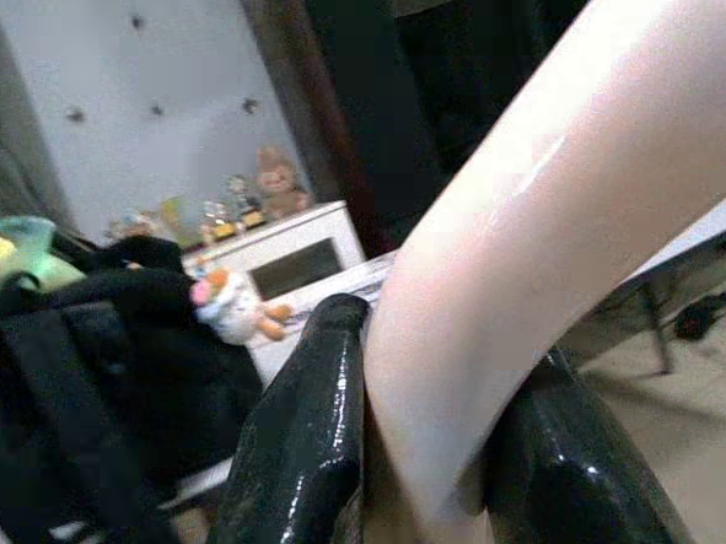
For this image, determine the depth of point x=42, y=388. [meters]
The camera is 0.402 meters from point x=42, y=388.

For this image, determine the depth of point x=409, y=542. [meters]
The camera is 0.070 meters from point x=409, y=542.

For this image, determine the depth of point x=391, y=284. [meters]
The camera is 0.069 meters from point x=391, y=284.

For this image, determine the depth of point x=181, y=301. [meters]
The camera is 0.541 meters from point x=181, y=301.

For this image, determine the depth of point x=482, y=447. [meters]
The camera is 0.064 meters from point x=482, y=447.

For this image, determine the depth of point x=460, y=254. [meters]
The camera is 0.060 meters from point x=460, y=254.

